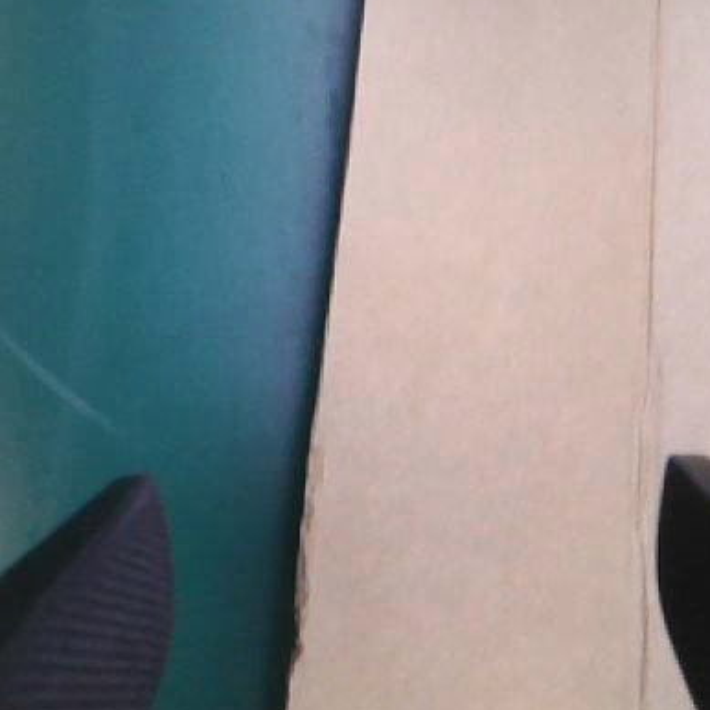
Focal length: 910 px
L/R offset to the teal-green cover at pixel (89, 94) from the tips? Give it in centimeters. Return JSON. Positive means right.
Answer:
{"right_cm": -8.1}
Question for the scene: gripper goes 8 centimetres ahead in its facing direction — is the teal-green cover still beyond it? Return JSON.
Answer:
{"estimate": true}
